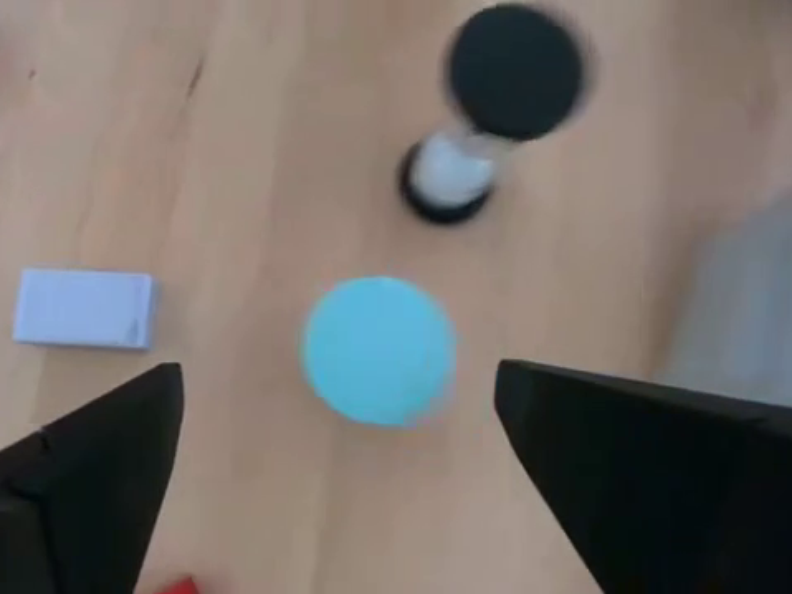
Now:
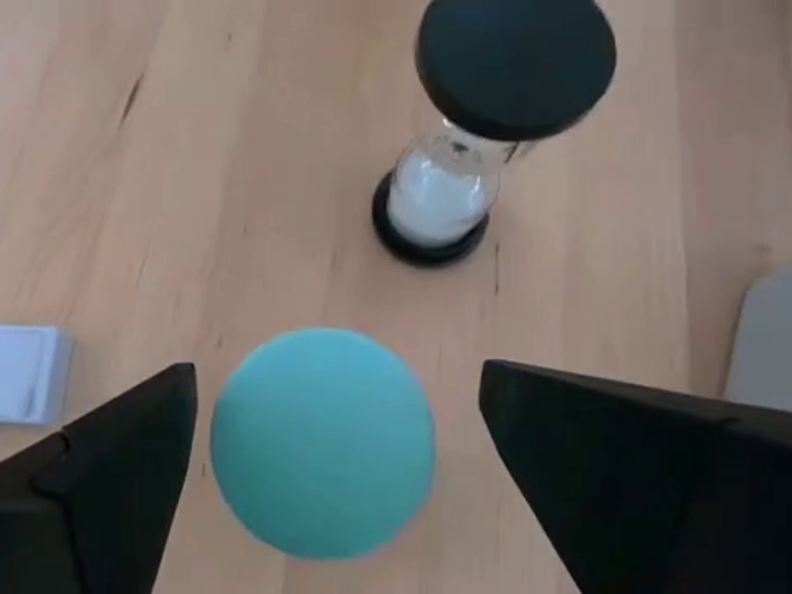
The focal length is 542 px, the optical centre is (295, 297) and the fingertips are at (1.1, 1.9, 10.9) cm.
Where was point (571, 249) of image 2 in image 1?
[561, 212]
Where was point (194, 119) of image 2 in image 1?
[249, 100]
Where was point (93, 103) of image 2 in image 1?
[160, 84]
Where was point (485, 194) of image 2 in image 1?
[492, 170]
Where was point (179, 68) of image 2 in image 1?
[234, 55]
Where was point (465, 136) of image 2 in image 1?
[478, 128]
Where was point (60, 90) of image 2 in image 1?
[132, 72]
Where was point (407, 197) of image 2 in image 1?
[429, 170]
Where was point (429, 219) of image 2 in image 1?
[446, 188]
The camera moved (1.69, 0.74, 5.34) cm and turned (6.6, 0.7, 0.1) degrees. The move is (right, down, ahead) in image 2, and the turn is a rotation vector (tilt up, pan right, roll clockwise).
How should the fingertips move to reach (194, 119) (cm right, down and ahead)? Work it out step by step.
Same point in image 1: (249, 100)
Lens distortion: small
With the camera's turn undone = (249, 100) rotated by (-6.6, -0.7, -0.1) degrees = (244, 168)
Disparity in x = 244 - 194 = 50 px
Pixels from centre = 244 - 295 = -51 px
Depth = (focal length * move right - pixels from centre * move ahead) / disparity = (542 * 1.69 - (-51) * 5.34) / 50 = (915.98 - (-272.34)) / 50 = 1188.32 / 50 = 23.8 cm
Right of the camera = (x - centre x) * depth / focal length = (194 - 295) * 23.8 / 542 = -4.4 cm
Down from the camera = (y - centre y) * depth / focal length = (119 - 297) * 23.8 / 542 = -7.8 cm
From the fingertips = (right, down, depth) - fingertips = (-4.4, -7.8, 23.8) - (1.1, 1.9, 10.9) = (-5.5, -9.7, 12.9) cm
Is that point where the fingertips would close? no
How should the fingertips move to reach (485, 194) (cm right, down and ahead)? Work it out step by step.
Same point in image 1: (492, 170)
Lens distortion: small
With the camera's turn undone = (492, 170) rotated by (-6.6, -0.7, -0.1) degrees = (481, 234)
Disparity in y = 234 - 194 = 40 px
Pixels from centre = 234 - 297 = -63 px
Depth = (focal length * move down - pixels from centre * move ahead) / disparity = (542 * 0.74 - (-63) * 5.34) / 40 = (401.08 - (-336.42)) / 40 = 737.5 / 40 = 18.4 cm
Right of the camera = (x - centre x) * depth / focal length = (485 - 295) * 18.4 / 542 = 6.5 cm
Down from the camera = (y - centre y) * depth / focal length = (194 - 297) * 18.4 / 542 = -3.5 cm
From the fingertips = (right, down, depth) - fingertips = (6.5, -3.5, 18.4) - (1.1, 1.9, 10.9) = (5.4, -5.4, 7.5) cm
Is that point where the fingertips would close? no
